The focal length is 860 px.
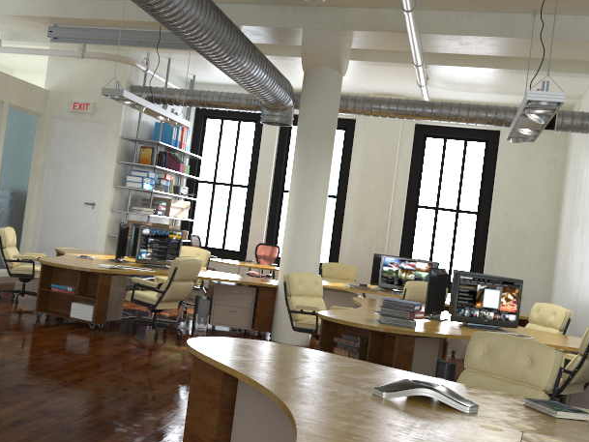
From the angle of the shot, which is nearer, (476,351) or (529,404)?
(529,404)

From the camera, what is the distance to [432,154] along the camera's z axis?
1001 inches

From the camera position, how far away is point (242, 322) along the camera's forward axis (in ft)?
38.9

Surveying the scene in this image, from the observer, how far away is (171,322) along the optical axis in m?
11.9

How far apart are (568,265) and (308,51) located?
6339 mm

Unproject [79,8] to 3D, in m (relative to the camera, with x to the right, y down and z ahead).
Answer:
(-3.06, -3.07, 11.95)

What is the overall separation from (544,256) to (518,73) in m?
4.92

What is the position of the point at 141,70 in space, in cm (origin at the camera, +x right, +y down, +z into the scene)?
(-273, -272, 1521)

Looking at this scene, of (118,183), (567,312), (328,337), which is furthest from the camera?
(118,183)

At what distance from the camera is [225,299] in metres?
11.8

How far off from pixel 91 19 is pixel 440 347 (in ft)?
21.1

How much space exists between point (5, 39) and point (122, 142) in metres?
2.91

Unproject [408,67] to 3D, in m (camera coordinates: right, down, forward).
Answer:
(1.76, -2.44, 14.13)

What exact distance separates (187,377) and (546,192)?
37.0ft

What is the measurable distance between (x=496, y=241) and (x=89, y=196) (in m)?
7.92

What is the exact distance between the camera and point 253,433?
16.1 ft

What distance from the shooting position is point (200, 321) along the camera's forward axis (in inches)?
458

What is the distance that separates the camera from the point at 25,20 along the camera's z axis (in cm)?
1244

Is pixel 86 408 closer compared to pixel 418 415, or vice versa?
pixel 418 415

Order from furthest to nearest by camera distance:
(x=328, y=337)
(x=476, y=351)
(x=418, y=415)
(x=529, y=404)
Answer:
(x=328, y=337) > (x=476, y=351) > (x=529, y=404) > (x=418, y=415)

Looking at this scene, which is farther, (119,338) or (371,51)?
(371,51)

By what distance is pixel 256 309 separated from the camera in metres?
11.8

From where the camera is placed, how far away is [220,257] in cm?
1879
